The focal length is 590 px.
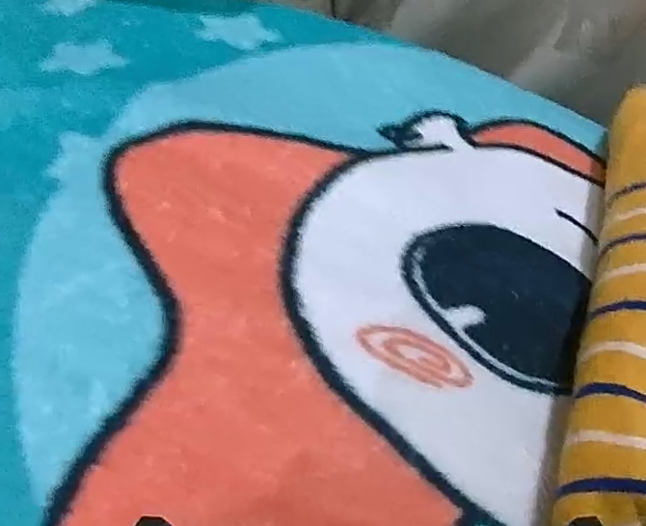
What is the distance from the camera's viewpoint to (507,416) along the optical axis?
0.756 ft

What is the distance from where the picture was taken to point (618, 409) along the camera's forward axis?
0.197 m

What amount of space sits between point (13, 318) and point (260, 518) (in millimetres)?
138

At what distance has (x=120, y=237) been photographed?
269mm

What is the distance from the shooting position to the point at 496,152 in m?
0.349

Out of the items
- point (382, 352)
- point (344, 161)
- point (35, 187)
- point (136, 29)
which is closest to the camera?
point (382, 352)

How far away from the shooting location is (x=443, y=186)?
320 mm

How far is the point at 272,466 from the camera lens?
205 mm

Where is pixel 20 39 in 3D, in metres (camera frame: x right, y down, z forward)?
(-0.225, -0.175, 0.380)

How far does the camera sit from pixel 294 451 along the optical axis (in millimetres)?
210

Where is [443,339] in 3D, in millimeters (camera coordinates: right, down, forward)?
(52, 32, 250)

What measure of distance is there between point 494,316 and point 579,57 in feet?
0.884

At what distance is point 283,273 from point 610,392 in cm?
14.8

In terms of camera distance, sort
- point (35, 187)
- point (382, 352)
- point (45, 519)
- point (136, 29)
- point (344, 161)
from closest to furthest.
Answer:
point (45, 519)
point (382, 352)
point (35, 187)
point (344, 161)
point (136, 29)

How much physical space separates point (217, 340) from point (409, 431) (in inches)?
3.38

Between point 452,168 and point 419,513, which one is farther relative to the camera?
point 452,168

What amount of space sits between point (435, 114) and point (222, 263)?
183mm

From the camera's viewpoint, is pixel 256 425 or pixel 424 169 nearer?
pixel 256 425

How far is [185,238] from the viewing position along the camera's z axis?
0.895ft

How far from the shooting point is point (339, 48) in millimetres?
406

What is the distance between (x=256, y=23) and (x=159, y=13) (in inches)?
3.01

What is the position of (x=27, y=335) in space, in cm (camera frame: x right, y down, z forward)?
(-12.6, 2.6, 22.8)

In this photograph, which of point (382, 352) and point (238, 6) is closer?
point (382, 352)
